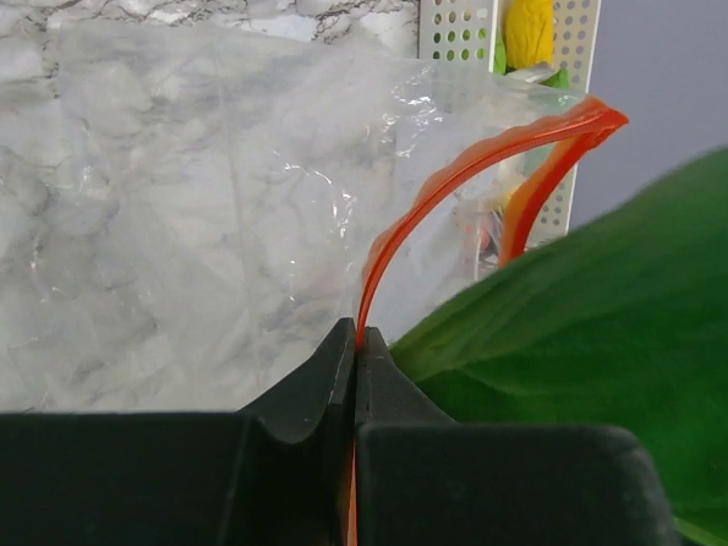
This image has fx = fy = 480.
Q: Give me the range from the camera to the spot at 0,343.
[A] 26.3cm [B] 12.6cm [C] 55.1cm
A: A
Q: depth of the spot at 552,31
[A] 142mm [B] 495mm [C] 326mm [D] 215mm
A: B
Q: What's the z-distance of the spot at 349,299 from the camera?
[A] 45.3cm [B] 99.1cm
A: A
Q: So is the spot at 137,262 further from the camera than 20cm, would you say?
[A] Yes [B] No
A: A
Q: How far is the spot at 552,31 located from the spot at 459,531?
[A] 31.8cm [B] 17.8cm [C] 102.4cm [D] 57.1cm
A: D
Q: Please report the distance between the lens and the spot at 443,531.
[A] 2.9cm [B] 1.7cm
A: A
